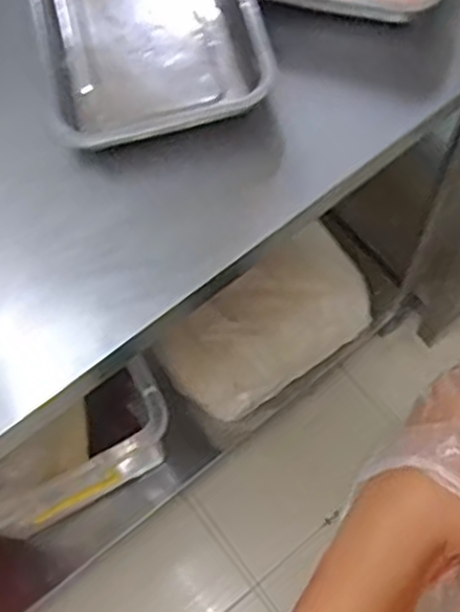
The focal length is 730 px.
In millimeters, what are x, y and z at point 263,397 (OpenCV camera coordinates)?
(57, 155, 1249)

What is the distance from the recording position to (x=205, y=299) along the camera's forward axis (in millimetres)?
1142

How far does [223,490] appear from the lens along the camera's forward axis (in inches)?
55.38

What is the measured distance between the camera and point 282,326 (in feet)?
3.81

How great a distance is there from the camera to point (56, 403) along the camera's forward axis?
1.11 metres

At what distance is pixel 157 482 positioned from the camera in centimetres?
135.0

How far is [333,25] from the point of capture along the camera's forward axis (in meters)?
0.72

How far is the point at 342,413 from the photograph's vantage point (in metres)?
1.49

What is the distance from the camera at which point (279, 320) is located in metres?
1.16

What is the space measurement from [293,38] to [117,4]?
0.19 m

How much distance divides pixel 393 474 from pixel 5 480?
864 millimetres

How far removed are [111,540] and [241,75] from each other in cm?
95.0

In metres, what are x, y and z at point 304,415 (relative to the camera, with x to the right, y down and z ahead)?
(0.149, 0.220, 1.472)

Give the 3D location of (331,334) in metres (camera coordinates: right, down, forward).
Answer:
(0.168, 0.046, 1.206)

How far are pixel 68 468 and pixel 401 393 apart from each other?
0.69 m

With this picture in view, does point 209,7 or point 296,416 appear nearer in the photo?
point 209,7

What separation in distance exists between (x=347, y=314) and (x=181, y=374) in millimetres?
296

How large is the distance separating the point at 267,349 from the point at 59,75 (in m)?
0.60

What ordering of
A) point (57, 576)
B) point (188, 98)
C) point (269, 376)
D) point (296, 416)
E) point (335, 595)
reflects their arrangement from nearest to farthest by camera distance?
point (335, 595)
point (188, 98)
point (269, 376)
point (57, 576)
point (296, 416)

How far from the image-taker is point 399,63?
729mm

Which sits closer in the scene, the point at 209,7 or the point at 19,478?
the point at 209,7

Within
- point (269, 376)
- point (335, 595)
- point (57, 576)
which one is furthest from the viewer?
point (57, 576)

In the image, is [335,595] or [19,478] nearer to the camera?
[335,595]
